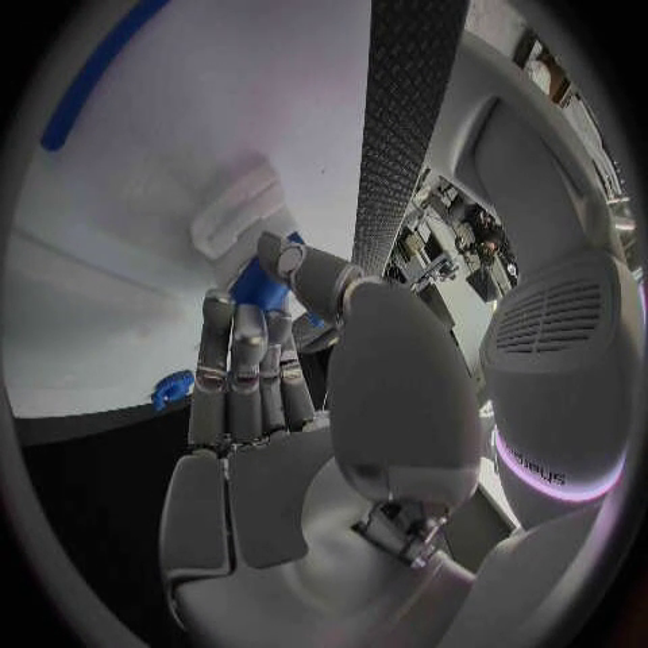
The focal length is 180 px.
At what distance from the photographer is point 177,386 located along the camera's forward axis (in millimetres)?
214

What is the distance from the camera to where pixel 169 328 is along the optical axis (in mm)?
135

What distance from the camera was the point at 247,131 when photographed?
0.063 m

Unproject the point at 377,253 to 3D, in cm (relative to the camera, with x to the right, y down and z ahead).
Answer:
(11.3, -10.9, 33.4)

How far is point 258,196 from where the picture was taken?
0.093 metres

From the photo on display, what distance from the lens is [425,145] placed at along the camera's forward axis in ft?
0.446

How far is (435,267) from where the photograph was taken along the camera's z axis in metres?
1.227

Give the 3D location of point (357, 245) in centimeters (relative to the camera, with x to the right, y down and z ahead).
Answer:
(5.5, -9.0, 25.0)

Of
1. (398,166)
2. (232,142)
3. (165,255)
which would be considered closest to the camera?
(232,142)

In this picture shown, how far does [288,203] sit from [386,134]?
0.089 m

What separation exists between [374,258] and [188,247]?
1.079ft

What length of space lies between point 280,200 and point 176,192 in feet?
0.201

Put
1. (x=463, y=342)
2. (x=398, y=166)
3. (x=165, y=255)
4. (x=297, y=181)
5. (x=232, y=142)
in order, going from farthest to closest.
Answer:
(x=463, y=342)
(x=398, y=166)
(x=297, y=181)
(x=165, y=255)
(x=232, y=142)

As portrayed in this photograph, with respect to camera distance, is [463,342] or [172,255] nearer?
[172,255]

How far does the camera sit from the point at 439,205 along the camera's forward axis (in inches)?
75.18

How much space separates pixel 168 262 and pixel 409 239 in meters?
1.535

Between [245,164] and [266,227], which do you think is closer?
[245,164]

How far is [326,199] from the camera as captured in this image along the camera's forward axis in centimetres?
13.4

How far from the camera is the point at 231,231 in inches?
3.83

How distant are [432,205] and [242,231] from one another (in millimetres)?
2703

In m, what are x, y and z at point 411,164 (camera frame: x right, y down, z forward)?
(0.098, -0.136, 0.153)

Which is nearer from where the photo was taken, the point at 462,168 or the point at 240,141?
the point at 240,141
